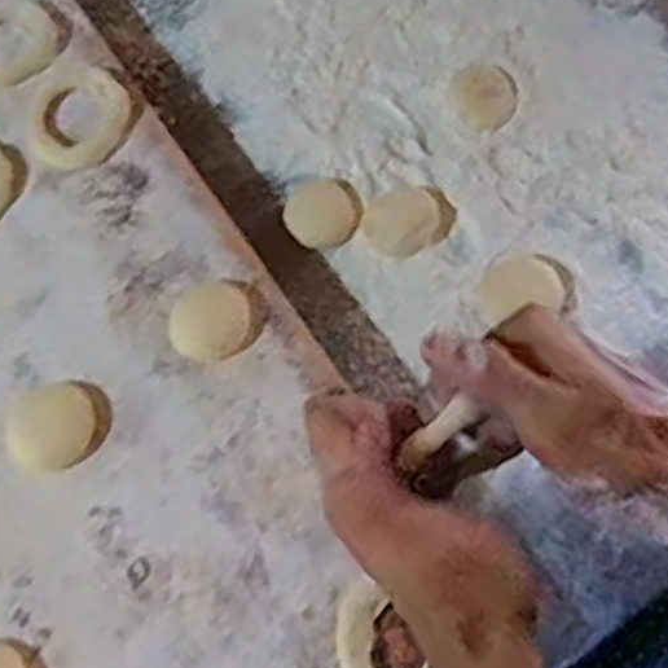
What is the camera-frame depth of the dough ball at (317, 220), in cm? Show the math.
Edges: (282, 214), (361, 214)
Real span across the line of sight ~ 4.9 cm
Span in pixels = 361 - 282 = 79 px
Focal length ~ 950 px
Distance = focal length * real span / span in pixels = 950 * 4.9 / 79 = 58.9 cm
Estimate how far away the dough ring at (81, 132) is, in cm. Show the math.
Edges: (30, 116), (138, 116)
Real span across the line of sight ~ 6.5 cm
Span in pixels = 138 - 30 = 108 px
Distance = focal length * real span / span in pixels = 950 * 6.5 / 108 = 57.2 cm
